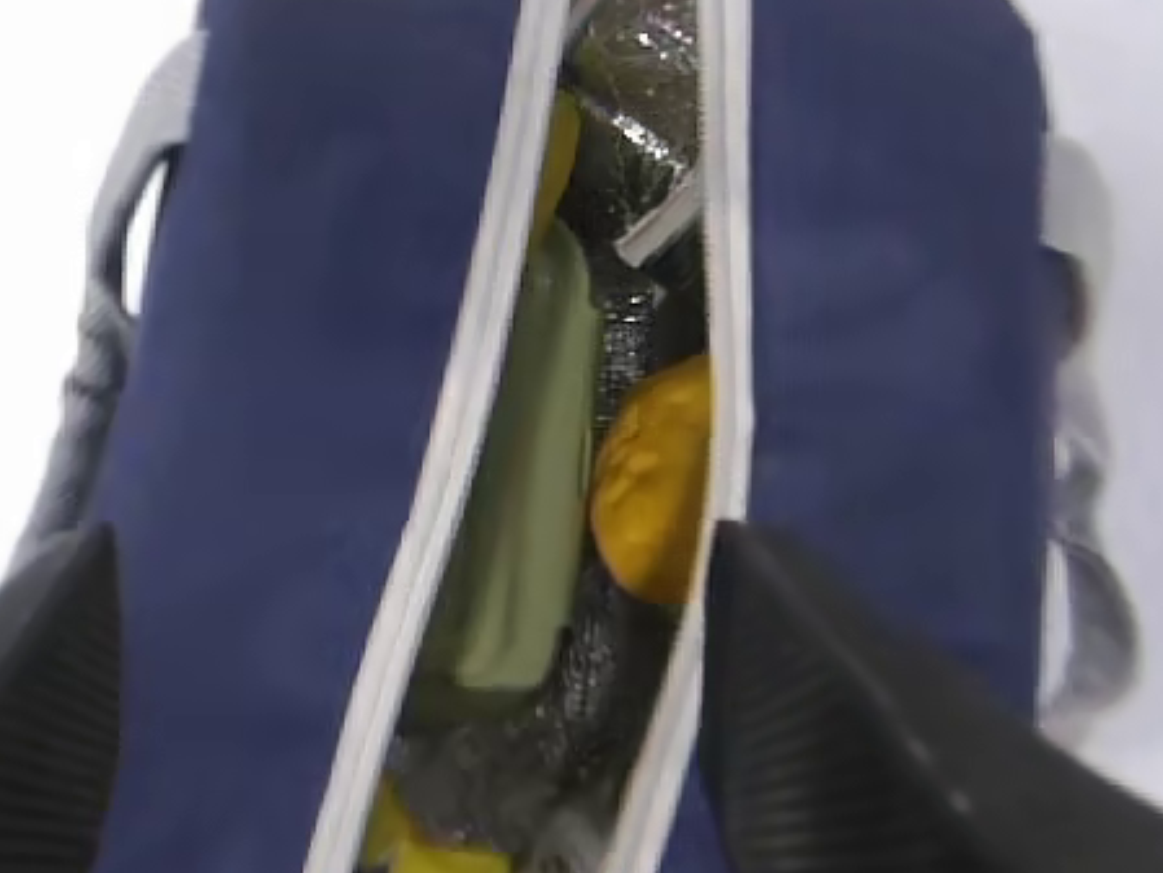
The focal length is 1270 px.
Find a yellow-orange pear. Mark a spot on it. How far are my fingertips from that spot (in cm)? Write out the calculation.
Where the fingertips would meet: at (402, 616), depth ≈ 12.1 cm
Yellow-orange pear: at (656, 483), depth ≈ 32.7 cm
Forward = object depth - fingertip depth = 32.7 - 12.1 = 20.6 cm
Right of the fingertips ≈ 6.3 cm
Down from the fingertips ≈ 0.9 cm
Distance = √(forward² + right² + down²) = √(20.6² + 6.3² + 0.9²) = 21.6 cm
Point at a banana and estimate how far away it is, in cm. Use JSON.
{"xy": [449, 866], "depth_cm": 28.4}
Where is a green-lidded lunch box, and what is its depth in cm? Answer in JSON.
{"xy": [527, 477], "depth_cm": 32.9}
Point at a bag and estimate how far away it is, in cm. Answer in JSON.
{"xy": [319, 294], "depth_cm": 20.2}
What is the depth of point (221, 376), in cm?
20.2
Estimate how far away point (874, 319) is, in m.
0.206
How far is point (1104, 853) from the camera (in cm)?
7.0
